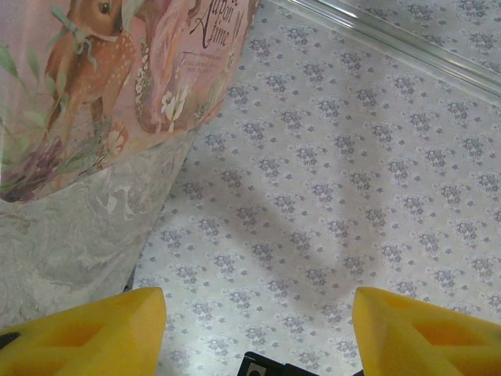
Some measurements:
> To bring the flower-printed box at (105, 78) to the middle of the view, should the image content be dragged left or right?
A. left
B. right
B. right
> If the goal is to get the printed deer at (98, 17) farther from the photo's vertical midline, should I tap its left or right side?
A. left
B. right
B. right
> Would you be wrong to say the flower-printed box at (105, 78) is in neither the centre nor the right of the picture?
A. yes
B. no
B. no
